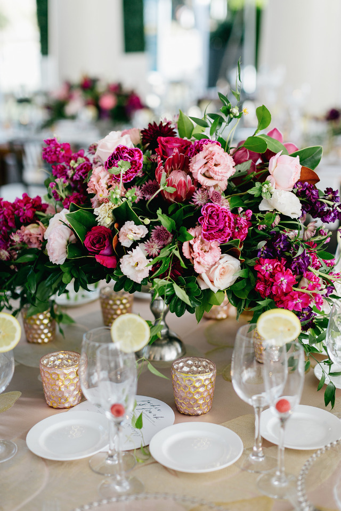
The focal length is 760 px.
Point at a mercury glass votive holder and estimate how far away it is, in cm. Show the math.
Position in the image: (193, 384)
Edges: (192, 356), (194, 414)
Span in pixels = √((194 - 192)² + (414 - 356)²) = 58 px
Actual span ≈ 8.9 cm
Distance from the camera = focal length · actual span / span in pixels = 760 · 8.9 / 58 = 116.6 cm
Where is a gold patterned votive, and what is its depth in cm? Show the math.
Position in the image: (61, 379)
Edges: (58, 351), (63, 408)
Span in pixels = √((63 - 58)² + (408 - 351)²) = 57 px
Actual span ≈ 8.9 cm
Distance from the camera = focal length · actual span / span in pixels = 760 · 8.9 / 57 = 118.7 cm
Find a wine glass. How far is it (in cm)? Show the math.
Position in the image: (282, 408)
Edges: (277, 498), (287, 344)
Span in pixels = √((287 - 277)² + (498 - 344)²) = 154 px
Actual span ≈ 20.5 cm
Distance from the camera = focal length · actual span / span in pixels = 760 · 20.5 / 154 = 101.2 cm
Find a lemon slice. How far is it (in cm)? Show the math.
Position in the image: (278, 326)
Edges: (257, 322), (300, 329)
Span in pixels = √((300 - 257)² + (329 - 322)²) = 44 px
Actual span ≈ 6.1 cm
Distance from the camera = focal length · actual span / span in pixels = 760 · 6.1 / 44 = 105.4 cm
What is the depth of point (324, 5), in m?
5.14
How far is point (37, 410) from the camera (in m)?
1.20
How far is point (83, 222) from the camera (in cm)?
124.2
